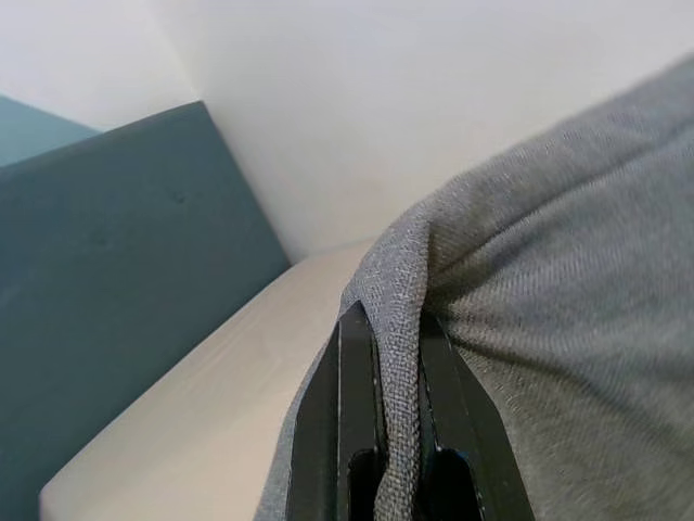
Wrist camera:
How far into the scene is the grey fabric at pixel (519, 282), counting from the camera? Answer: The scene depth at the grey fabric at pixel (519, 282) is 10.2 cm.
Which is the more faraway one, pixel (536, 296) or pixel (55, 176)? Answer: Between pixel (55, 176) and pixel (536, 296), the one that lies farther from the camera is pixel (55, 176).
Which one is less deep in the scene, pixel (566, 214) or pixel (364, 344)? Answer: When pixel (566, 214) and pixel (364, 344) are compared by distance to the camera, the closer is pixel (364, 344).
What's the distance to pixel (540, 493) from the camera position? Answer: Along the camera's viewing axis, pixel (540, 493) is 8.5 cm out.
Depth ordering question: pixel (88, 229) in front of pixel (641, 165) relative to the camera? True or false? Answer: false
